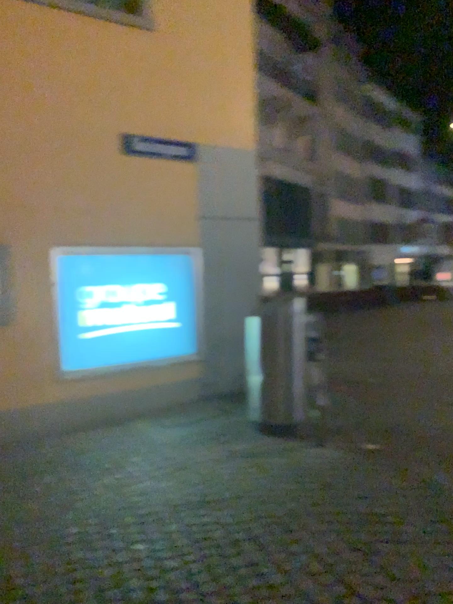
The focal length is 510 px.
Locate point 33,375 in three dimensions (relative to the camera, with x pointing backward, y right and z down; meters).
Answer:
(-4.72, -1.78, 0.74)

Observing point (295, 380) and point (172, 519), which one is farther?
point (295, 380)

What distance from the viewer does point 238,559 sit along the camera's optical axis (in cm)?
268

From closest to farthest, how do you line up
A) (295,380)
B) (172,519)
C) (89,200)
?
(172,519) → (295,380) → (89,200)

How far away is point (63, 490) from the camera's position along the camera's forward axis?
11.7 ft

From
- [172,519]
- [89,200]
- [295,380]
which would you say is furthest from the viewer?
[89,200]

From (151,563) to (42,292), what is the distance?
2.83 m

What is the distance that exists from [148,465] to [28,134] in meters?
3.13

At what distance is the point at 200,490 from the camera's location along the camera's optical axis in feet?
11.4

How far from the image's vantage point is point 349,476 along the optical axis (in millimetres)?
3645

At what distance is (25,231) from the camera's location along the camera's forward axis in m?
4.62

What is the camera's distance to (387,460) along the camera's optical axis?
3.94 metres

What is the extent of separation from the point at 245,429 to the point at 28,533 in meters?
2.17

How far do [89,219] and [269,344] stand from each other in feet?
6.95

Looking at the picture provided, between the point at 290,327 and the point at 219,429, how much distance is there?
1151mm

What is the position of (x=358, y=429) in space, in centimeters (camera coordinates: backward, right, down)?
(-462, 120, 121)

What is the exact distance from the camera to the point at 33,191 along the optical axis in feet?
15.3

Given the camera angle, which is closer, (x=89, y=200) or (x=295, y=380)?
(x=295, y=380)

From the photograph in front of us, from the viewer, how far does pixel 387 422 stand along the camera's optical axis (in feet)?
15.6

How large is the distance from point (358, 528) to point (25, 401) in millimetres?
3172

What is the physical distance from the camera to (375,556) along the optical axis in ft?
8.68

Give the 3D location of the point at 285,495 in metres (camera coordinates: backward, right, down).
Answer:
(-3.37, 0.40, 1.32)
